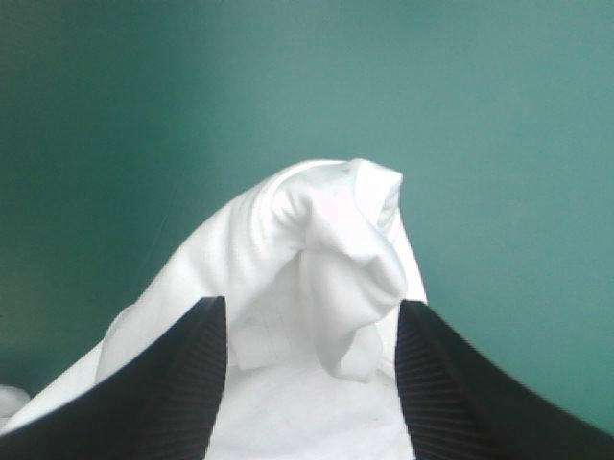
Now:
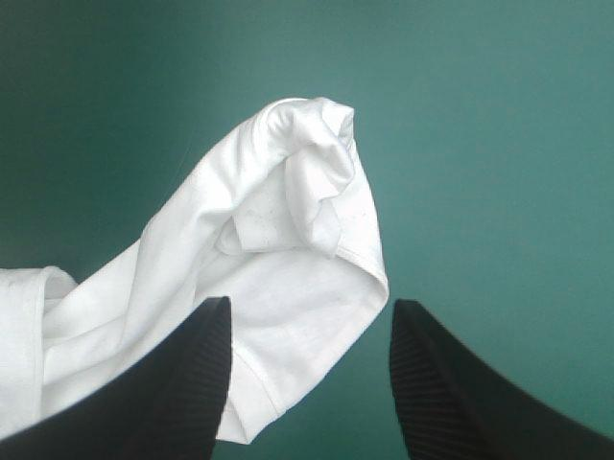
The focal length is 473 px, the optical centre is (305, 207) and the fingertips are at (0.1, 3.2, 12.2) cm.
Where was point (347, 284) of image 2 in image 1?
[389, 399]
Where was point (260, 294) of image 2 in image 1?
[267, 417]
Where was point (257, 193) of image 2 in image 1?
[259, 296]
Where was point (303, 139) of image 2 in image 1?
[328, 244]
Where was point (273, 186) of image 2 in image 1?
[284, 285]
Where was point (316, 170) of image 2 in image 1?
[347, 281]
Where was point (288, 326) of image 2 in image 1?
[306, 454]
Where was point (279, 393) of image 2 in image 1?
out of view
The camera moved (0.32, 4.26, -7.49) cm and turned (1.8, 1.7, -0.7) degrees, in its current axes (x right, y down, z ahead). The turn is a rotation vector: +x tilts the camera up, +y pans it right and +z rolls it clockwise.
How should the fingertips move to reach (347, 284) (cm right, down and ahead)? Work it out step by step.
Same point in image 1: (389, 399)
Lens distortion: small
Without the rotation = (389, 399) rotated by (-1.8, -1.7, 0.7) degrees = (373, 417)
Parallax in y = 417 − 284 = 133 px
Pixels from centre = 417 − 207 = 210 px
Depth = (focal length × move down − pixels from centre × move ahead) ÷ parallax = (473 × 4.26 − 210 × (-7.49)) ÷ 133 = (2014.98 − (-1572.9)) ÷ 133 = 3587.88 ÷ 133 = 27.0 cm
Right of the camera = (x − centre x) × depth ÷ focal length = (347 − 305) × 27.0 ÷ 473 = 2.4 cm
Down from the camera = (y − centre y) × depth ÷ focal length = (284 − 207) × 27.0 ÷ 473 = 4.4 cm
Offset = (right, down, depth) − fingertips = (2.4, 4.4, 27.0) − (0.1, 3.2, 12.2) = (2.3, 1.2, 14.8) cm
Between the fingers? no
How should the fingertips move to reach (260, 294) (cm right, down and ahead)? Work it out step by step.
Same point in image 1: (267, 417)
Lens distortion: small
Without the rotation = (267, 417) rotated by (-1.8, -1.7, 0.7) degrees = (249, 435)
Parallax in y = 435 − 294 = 141 px
Pixels from centre = 435 − 207 = 228 px
Depth = (focal length × move down − pixels from centre × move ahead) ÷ parallax = (473 × 4.26 − 228 × (-7.49)) ÷ 141 = (2014.98 − (-1707.72)) ÷ 141 = 3722.7 ÷ 141 = 26.4 cm
Right of the camera = (x − centre x) × depth ÷ focal length = (260 − 305) × 26.4 ÷ 473 = -2.5 cm
Down from the camera = (y − centre y) × depth ÷ focal length = (294 − 207) × 26.4 ÷ 473 = 4.9 cm
Offset = (right, down, depth) − fingertips = (-2.5, 4.9, 26.4) − (0.1, 3.2, 12.2) = (-2.6, 1.7, 14.2) cm
Between the fingers? no
